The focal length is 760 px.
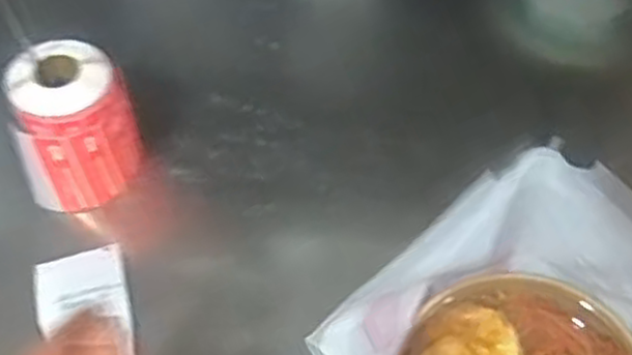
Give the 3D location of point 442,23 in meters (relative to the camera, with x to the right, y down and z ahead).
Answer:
(0.137, -0.165, 0.797)

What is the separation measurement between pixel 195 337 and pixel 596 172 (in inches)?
12.01

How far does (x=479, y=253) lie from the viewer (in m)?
0.429

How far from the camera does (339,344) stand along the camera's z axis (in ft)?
1.172

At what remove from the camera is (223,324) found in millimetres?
558

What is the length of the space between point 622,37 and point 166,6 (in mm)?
484

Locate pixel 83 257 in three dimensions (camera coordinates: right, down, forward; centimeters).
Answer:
(-16.0, 5.6, 56.8)

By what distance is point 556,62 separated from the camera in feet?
2.470

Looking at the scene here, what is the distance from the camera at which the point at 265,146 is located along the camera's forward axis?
62.8 centimetres

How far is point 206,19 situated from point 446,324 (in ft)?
1.680

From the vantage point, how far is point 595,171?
0.380 metres

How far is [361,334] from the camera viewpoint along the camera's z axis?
0.387 meters

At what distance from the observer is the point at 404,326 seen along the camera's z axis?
0.435 meters

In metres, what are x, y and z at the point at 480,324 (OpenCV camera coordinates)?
(0.101, 0.090, 0.456)

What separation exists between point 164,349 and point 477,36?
0.464 meters

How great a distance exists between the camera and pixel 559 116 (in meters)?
0.775
